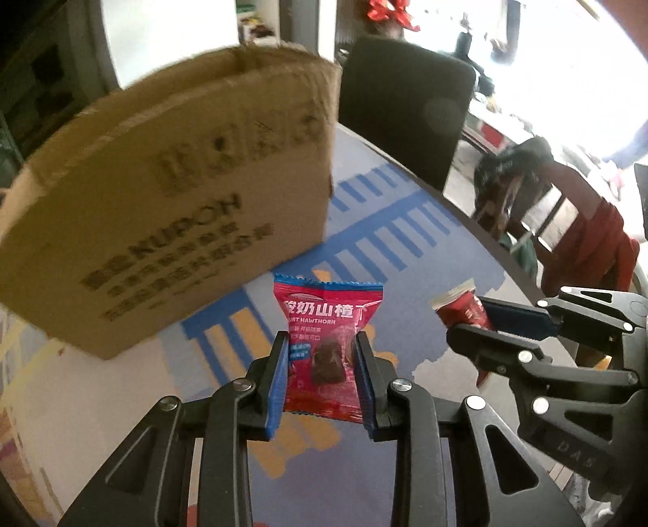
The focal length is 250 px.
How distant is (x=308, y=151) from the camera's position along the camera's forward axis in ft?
0.39

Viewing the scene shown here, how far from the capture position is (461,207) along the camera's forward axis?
50.57 inches

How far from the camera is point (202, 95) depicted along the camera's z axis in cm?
6.6

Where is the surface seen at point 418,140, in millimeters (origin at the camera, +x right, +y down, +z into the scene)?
(243, -336, 521)

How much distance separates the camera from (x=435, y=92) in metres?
0.42

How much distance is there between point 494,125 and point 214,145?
196.6 centimetres

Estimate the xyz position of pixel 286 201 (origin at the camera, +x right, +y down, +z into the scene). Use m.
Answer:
(-0.021, -0.044, 0.142)

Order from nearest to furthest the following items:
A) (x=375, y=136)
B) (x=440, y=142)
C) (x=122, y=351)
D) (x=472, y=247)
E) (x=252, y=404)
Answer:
1. (x=252, y=404)
2. (x=122, y=351)
3. (x=472, y=247)
4. (x=440, y=142)
5. (x=375, y=136)

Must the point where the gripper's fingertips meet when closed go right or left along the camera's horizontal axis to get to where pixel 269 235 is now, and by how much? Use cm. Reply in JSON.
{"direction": "left", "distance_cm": 3.3}

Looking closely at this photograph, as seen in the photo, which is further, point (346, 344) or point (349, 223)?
point (349, 223)

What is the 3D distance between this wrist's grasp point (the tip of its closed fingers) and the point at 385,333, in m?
0.07

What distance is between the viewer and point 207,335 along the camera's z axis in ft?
0.56

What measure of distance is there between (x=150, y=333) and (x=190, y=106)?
0.17 metres

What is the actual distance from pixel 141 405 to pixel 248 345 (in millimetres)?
108

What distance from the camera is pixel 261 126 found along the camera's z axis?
0.09 m

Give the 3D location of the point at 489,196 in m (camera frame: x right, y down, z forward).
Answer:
(0.336, -0.158, 0.398)

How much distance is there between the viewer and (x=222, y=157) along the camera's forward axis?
0.09 metres

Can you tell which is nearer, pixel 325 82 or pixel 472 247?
pixel 325 82

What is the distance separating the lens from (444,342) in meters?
0.17

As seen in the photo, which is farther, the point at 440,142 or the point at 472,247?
the point at 440,142

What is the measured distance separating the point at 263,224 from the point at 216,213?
0.04 meters

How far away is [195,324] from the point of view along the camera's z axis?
0.577 feet

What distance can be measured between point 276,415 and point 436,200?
0.26m

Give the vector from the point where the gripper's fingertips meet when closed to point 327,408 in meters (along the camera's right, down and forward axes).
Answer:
(0.003, 0.028, -0.024)

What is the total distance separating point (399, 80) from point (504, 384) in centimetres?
65.4

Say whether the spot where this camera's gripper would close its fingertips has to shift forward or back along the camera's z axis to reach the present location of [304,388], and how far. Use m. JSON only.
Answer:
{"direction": "back", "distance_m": 0.023}

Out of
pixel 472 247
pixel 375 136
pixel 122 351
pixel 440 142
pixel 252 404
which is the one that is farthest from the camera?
pixel 375 136
